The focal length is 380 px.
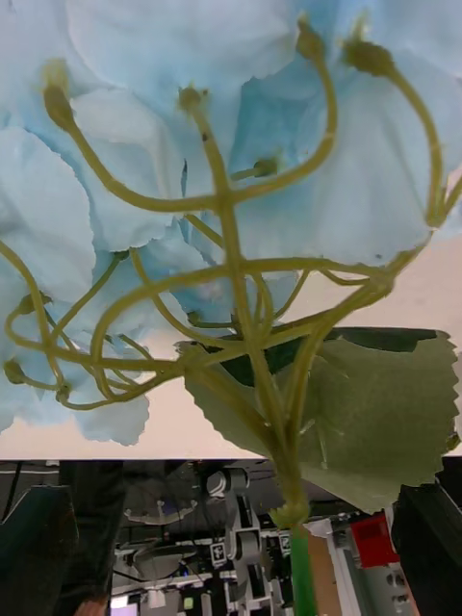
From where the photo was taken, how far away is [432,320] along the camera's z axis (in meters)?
0.199

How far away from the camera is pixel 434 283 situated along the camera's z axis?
0.173 metres

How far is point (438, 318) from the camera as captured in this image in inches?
7.79

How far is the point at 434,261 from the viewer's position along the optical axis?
16.0 centimetres

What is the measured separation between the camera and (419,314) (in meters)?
0.193

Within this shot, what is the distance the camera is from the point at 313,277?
0.153 m

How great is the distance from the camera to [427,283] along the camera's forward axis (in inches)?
6.78

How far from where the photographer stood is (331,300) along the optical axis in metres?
0.167

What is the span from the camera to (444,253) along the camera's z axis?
157mm
